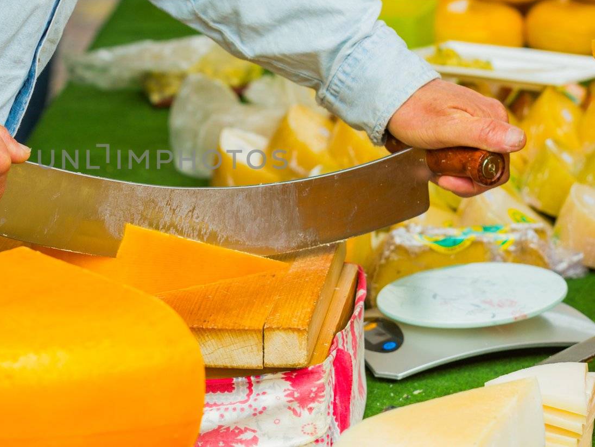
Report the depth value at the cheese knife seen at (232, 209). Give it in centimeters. I'd say 111.9 cm.
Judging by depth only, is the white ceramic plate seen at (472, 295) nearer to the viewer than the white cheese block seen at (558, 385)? No.
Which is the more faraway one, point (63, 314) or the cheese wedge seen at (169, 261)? The cheese wedge seen at (169, 261) sits farther back.
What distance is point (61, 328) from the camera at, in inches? 31.9 in, roughly.
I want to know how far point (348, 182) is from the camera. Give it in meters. Looks like 1.105 m.
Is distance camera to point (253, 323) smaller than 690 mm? No.
